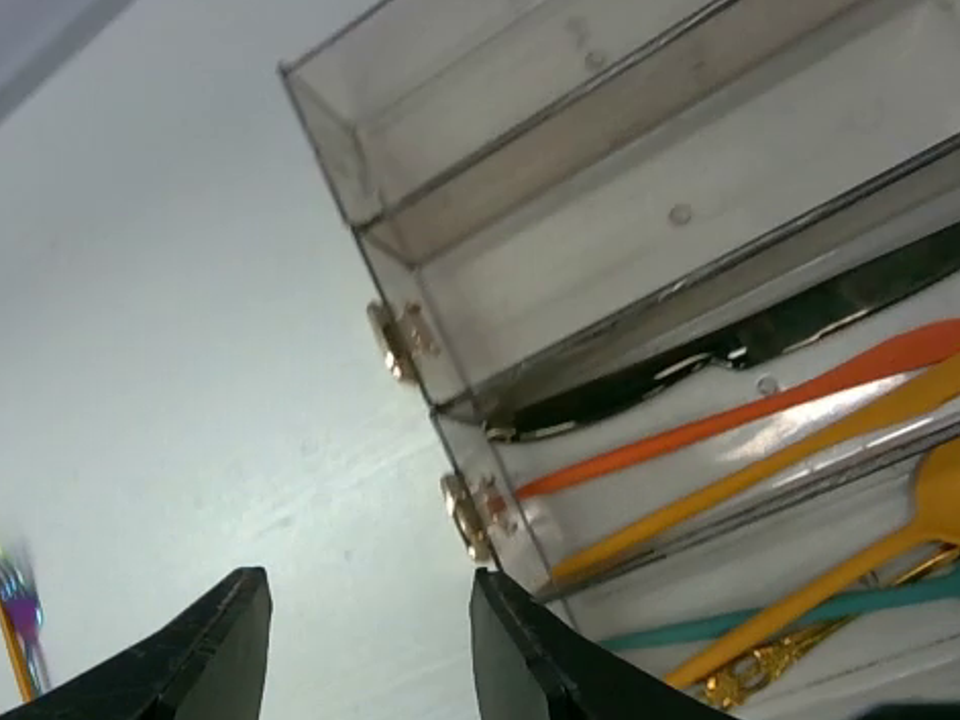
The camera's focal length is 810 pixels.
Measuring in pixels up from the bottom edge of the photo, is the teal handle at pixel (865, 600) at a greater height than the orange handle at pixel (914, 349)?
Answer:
no
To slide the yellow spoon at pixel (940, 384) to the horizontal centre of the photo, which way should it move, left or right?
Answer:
left
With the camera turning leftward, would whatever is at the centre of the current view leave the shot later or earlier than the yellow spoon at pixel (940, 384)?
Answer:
later
